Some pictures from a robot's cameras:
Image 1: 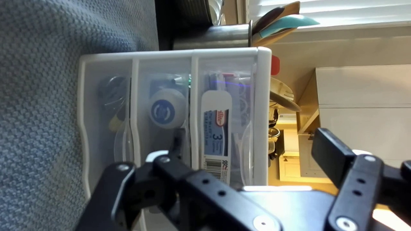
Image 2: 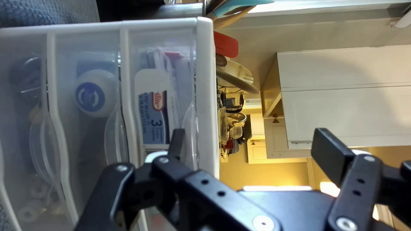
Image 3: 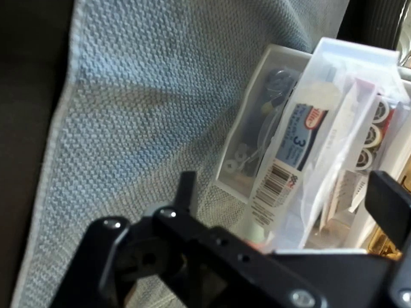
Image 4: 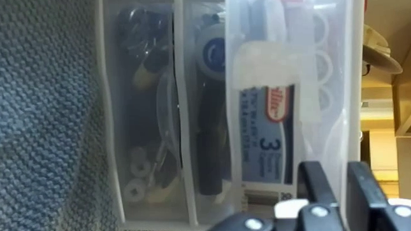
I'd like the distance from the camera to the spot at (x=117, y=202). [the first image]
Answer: Estimated at 0.086 metres.
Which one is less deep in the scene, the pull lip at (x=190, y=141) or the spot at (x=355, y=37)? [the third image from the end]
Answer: The pull lip at (x=190, y=141) is in front.
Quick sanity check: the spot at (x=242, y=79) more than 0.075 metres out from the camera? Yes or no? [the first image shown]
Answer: Yes
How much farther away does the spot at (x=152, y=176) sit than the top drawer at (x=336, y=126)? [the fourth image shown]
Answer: Roughly 0.158 metres.
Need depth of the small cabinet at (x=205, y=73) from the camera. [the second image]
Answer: Roughly 0.157 metres.
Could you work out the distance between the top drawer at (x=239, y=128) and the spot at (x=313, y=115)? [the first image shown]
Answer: I'd say 1.663 metres.
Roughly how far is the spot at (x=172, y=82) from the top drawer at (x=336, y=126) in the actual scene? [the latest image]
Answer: Straight line: 0.157 metres.
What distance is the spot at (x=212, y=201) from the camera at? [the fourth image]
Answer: About 0.314 metres from the camera.
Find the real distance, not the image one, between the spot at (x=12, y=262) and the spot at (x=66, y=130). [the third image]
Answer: Just about 0.088 metres.
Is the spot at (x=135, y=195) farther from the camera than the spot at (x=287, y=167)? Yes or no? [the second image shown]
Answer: No
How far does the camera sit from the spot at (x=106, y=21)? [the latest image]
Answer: 0.305 metres, roughly.
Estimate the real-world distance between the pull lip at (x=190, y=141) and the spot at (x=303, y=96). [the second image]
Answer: Around 1.554 metres, point to point.
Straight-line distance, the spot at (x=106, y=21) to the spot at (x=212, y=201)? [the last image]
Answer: The distance is about 0.134 metres.
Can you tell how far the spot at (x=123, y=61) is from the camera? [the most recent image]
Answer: About 0.310 metres.
